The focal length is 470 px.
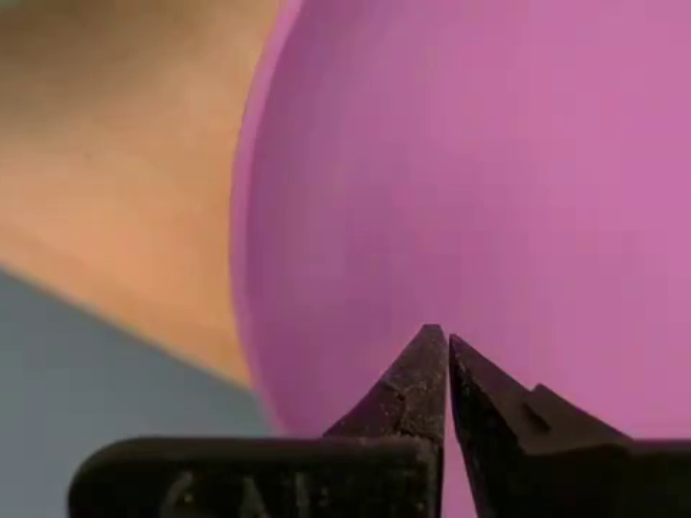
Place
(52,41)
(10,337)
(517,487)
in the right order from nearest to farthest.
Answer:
(517,487)
(52,41)
(10,337)

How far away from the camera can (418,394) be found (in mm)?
70

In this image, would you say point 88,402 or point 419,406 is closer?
point 419,406

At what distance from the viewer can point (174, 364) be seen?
16.5cm

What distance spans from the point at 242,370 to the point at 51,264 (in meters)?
0.05

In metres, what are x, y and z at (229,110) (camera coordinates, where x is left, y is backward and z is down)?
(0.027, -0.115, -0.036)

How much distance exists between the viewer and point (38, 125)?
112mm

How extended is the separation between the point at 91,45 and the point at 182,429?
0.12 metres

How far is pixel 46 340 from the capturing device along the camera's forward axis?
160 millimetres

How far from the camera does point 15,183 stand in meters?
0.11

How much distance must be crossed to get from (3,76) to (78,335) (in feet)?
0.27

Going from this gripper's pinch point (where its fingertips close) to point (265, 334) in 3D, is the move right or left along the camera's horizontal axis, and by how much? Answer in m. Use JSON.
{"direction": "left", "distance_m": 0.042}

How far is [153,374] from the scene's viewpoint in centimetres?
16.5

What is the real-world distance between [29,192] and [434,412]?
104 millimetres

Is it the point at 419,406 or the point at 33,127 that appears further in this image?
the point at 33,127

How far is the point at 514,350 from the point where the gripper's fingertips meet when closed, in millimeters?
36

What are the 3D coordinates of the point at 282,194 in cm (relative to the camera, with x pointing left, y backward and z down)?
(1.5, -11.6, -1.6)

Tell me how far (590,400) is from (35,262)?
153mm

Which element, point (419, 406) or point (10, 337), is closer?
point (419, 406)

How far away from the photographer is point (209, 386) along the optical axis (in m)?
0.17

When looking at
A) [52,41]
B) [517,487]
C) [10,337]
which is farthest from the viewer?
[10,337]

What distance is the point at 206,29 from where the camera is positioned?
11.2 centimetres

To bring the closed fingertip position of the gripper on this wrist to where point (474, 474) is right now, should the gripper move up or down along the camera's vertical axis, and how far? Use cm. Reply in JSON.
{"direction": "down", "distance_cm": 1.8}

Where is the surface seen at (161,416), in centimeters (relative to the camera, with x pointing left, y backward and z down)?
(6.3, -16.7, 5.4)

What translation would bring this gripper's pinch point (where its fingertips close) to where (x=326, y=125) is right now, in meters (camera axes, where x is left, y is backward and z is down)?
(0.027, -0.008, -0.052)

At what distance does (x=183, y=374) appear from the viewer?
0.17 m

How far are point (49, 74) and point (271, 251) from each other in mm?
62
